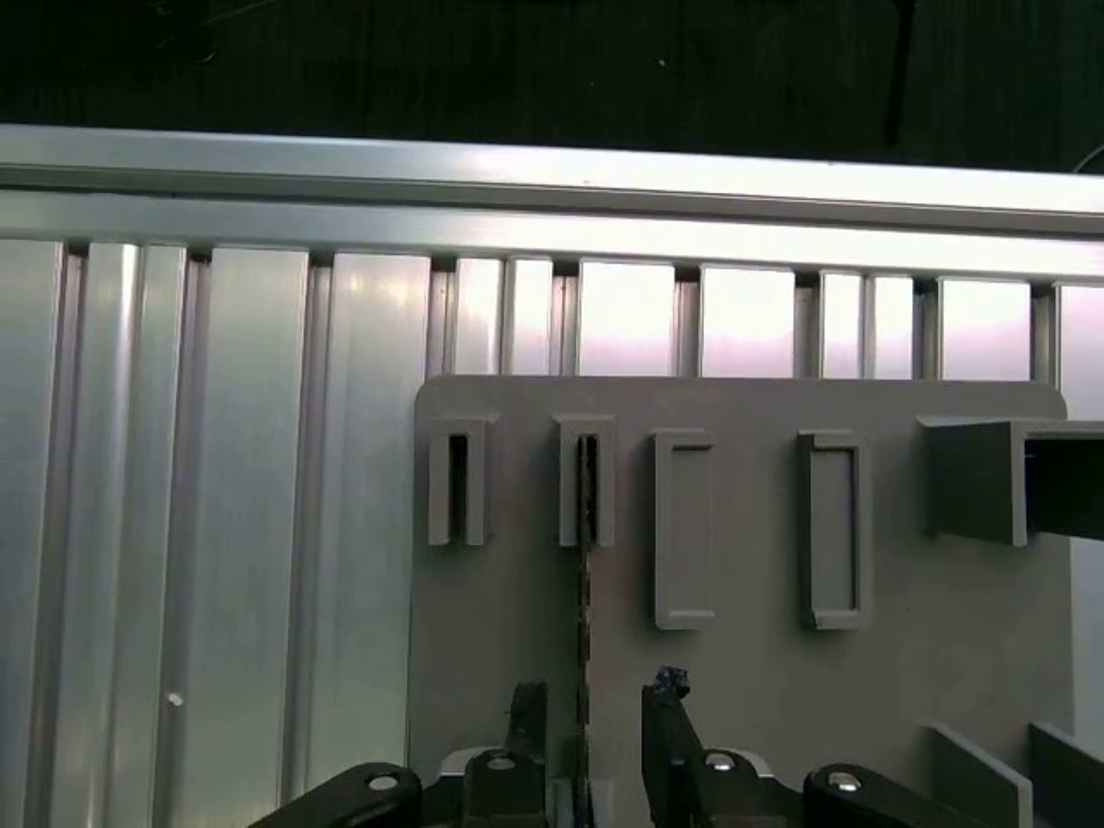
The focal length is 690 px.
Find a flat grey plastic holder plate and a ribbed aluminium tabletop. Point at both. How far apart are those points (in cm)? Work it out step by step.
Flat grey plastic holder plate: pixel (761, 690), depth ≈ 21.1 cm
Ribbed aluminium tabletop: pixel (225, 516), depth ≈ 21.6 cm
Difference across the image ≈ 17.7 cm
Depth difference = 21.6 - 21.1 = 0.5 cm
Distance = √(difference across the image² + depth difference²) = √(17.7² + 0.5²) = 17.7 cm
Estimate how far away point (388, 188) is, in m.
0.220
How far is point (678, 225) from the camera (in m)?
0.222
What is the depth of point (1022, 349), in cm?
22.3
